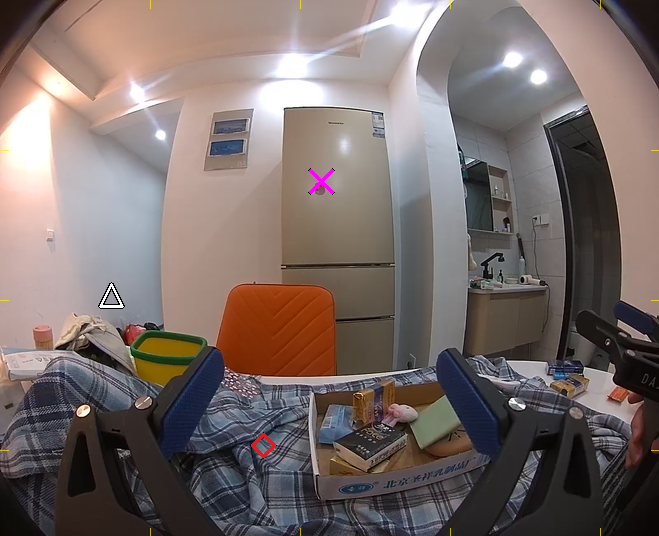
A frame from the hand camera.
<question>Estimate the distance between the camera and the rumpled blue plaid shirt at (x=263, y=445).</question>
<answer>0.9 feet, roughly.</answer>
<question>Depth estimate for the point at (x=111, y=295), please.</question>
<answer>Roughly 7.0 feet from the viewpoint.</answer>
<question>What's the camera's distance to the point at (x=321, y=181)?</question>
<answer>About 3.6 feet from the camera.</answer>
